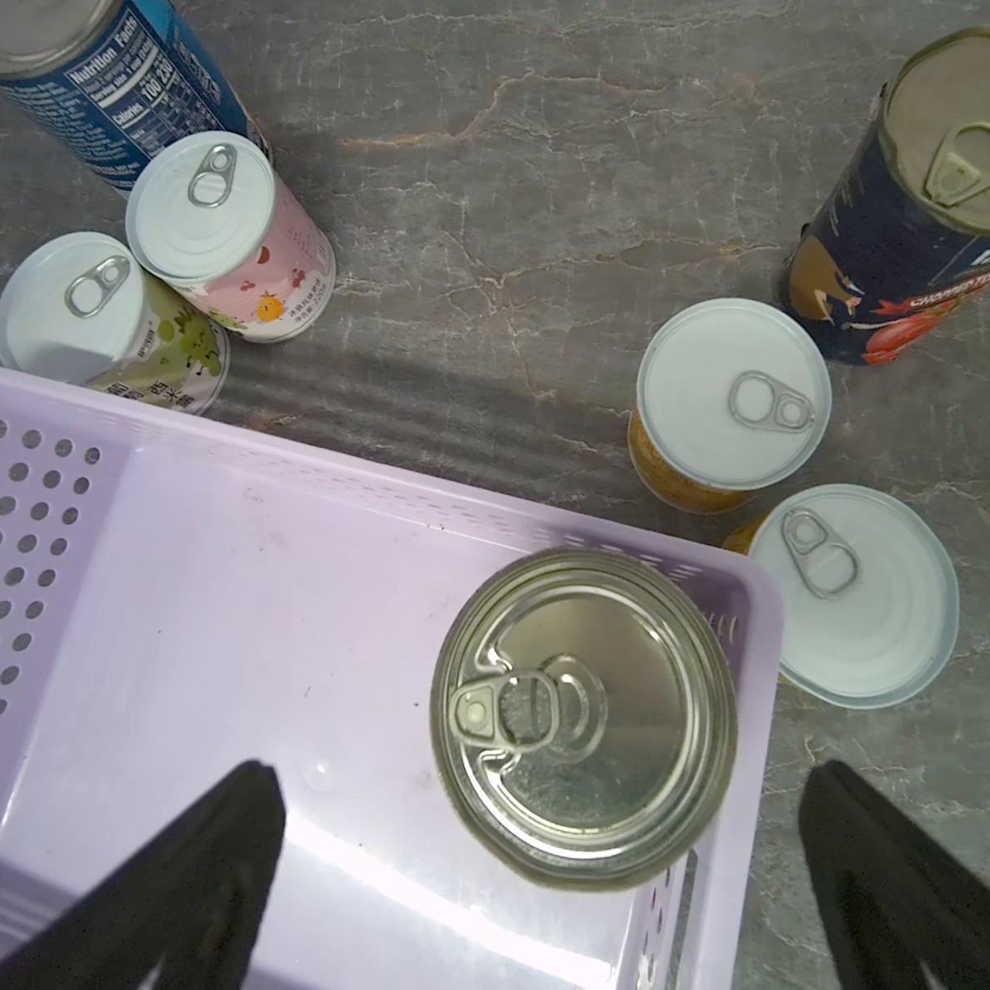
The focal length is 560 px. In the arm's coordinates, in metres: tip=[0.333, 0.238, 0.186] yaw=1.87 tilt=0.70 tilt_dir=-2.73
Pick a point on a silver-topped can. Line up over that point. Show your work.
Silver-topped can: at (583, 689)
Where the gripper would land: (557, 731)
Error right in the image ≈ 0.007 m
Error up in the image ≈ 0.010 m
Image right, in the arm's axes = (cos(yaw), sin(yaw)) = (cos(1.87), sin(1.87)) = (-0.295, 0.956)
Image up, in the arm's axes = (-sin(yaw), cos(yaw)) = (-0.956, -0.295)
Move = error right × image right + error up × image up = 0.007 × (-0.295, 0.956) + 0.010 × (-0.956, -0.295) = (-0.012, 0.004) m
New position = tip + move = (0.333, 0.238) + (-0.012, 0.004) = (0.321, 0.242) m
Length of the move = √((-0.012)² + 0.004²) = 0.013 m
Already lined up (within 0.02 m)? 0.013 < 0.02, so yes
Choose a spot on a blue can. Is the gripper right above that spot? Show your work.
Blue can: at (105, 67)
Where the gripper would land: (557, 731)
Error right in the image ≈ -0.187 m
Error up in the image ≈ 0.235 m
Image right, in the arm's axes = (cos(yaw), sin(yaw)) = (cos(1.87), sin(1.87)) = (-0.295, 0.956)
Image up, in the arm's axes = (-sin(yaw), cos(yaw)) = (-0.956, -0.295)
Move = error right × image right + error up × image up = -0.187 × (-0.295, 0.956) + 0.235 × (-0.956, -0.295) = (-0.169, -0.248) m
New position = tip + move = (0.333, 0.238) + (-0.169, -0.248) = (0.164, -0.010) m
Length of the move = √((-0.169)² + (-0.248)²) = 0.300 m
Lined up (within 0.02 m)? 0.300 ≥ 0.02, so no
